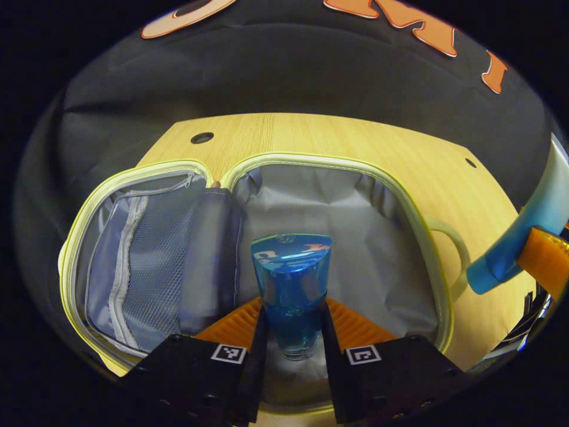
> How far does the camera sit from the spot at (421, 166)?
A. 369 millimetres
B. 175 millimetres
A. 369 millimetres
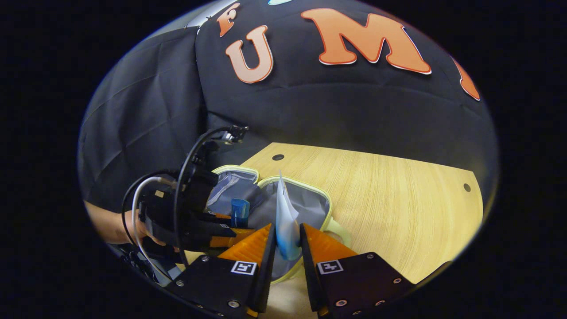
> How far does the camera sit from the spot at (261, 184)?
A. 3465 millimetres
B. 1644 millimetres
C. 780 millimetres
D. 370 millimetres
D. 370 millimetres
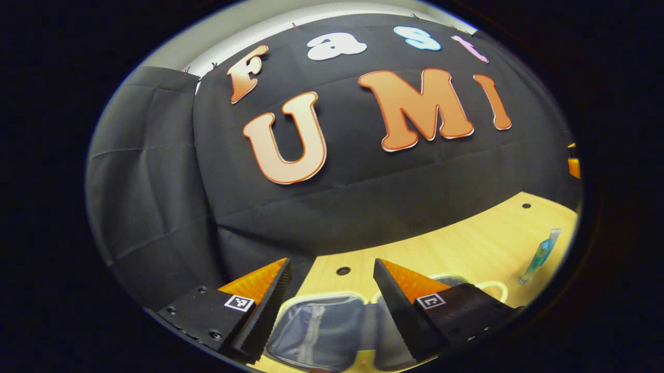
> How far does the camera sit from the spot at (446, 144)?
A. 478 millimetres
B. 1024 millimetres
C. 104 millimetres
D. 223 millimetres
A. 478 millimetres
